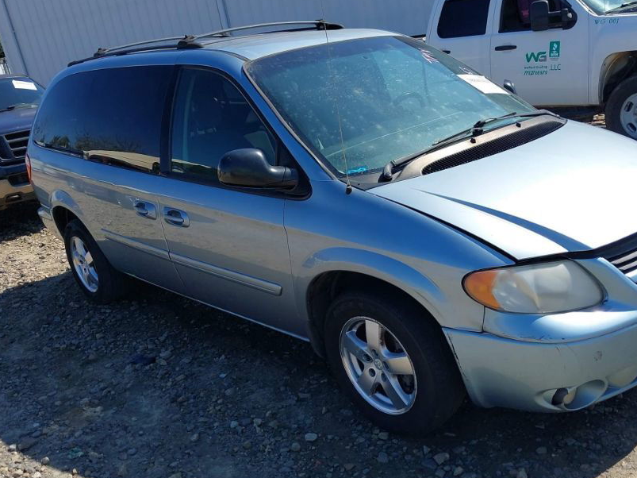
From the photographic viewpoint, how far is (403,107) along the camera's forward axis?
368 cm

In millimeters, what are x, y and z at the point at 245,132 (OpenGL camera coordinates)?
(-384, 563, -3651)

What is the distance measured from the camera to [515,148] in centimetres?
342

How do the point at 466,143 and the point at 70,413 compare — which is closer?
the point at 466,143

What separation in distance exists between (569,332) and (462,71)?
2204 mm

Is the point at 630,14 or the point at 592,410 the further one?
the point at 630,14

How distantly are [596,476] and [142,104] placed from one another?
3256mm

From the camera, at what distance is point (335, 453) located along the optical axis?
3.19 metres

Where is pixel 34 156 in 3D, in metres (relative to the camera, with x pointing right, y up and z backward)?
(-2.26, 0.65, -5.56)

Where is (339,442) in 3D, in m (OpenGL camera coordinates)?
(0.10, -0.96, -3.27)

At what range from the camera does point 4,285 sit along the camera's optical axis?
258 inches

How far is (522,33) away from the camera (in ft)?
25.4

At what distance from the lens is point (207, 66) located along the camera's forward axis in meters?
3.89

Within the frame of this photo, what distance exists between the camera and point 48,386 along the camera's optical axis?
4.40 metres

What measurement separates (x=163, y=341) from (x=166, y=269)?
588 millimetres

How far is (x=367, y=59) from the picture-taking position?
3.97 m

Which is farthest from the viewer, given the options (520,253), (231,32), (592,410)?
(231,32)

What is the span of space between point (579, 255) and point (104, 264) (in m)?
3.64

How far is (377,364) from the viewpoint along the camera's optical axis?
313 cm

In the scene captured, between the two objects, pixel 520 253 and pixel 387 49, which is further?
pixel 387 49

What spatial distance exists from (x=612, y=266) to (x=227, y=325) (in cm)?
277

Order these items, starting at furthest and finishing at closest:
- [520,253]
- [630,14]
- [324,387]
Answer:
1. [630,14]
2. [324,387]
3. [520,253]

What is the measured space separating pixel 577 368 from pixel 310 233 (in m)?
1.29
